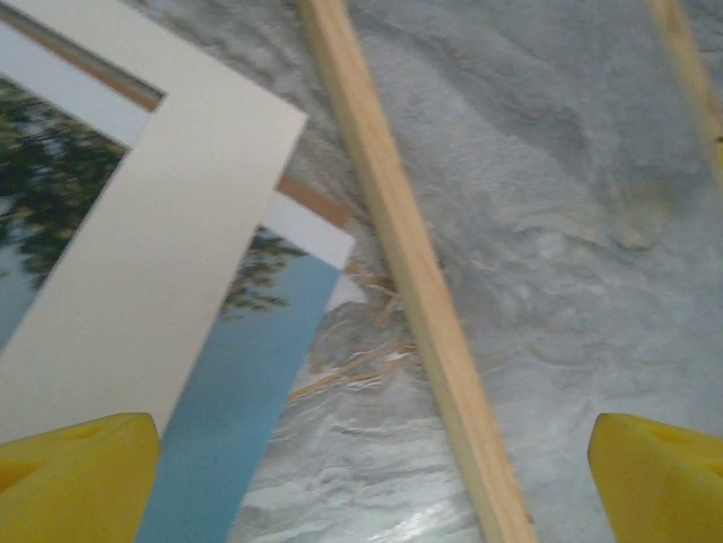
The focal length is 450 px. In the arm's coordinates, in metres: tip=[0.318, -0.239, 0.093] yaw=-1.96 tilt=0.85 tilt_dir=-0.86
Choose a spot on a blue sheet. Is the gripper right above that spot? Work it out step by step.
Blue sheet: pixel (232, 424)
Spot straight below the gripper: (277, 424)
Offset right in the picture ≈ -0.016 m
Offset up in the picture ≈ 0.000 m
Picture right, in the arm's axes = (cos(yaw), sin(yaw)) = (cos(-1.96), sin(-1.96)) = (-0.379, -0.925)
Picture up, in the arm's axes = (-sin(yaw), cos(yaw)) = (0.925, -0.379)
Move = offset right × picture right + offset up × picture up = -0.016 × (-0.379, -0.925) + 0.000 × (0.925, -0.379) = (0.006, 0.015) m
Target = tip + move = (0.318, -0.239) + (0.006, 0.015) = (0.324, -0.224) m
Length of the move = √(0.006² + 0.015²) = 0.016 m
Lined up (within 0.02 m)? 0.016 < 0.02, so yes
